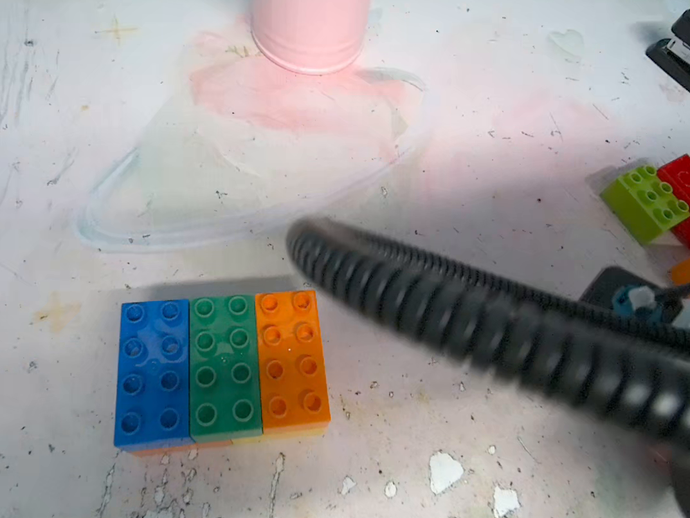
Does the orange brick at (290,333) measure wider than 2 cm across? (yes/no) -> Yes.
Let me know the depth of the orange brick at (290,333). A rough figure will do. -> 22 cm.
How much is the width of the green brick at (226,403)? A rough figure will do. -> 3 cm.
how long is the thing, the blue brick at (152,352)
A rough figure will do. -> 6 cm.
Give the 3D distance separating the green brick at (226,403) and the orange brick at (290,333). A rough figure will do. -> 4 cm.
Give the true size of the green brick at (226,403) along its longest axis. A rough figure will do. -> 6 cm.
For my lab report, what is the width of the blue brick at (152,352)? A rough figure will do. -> 3 cm.
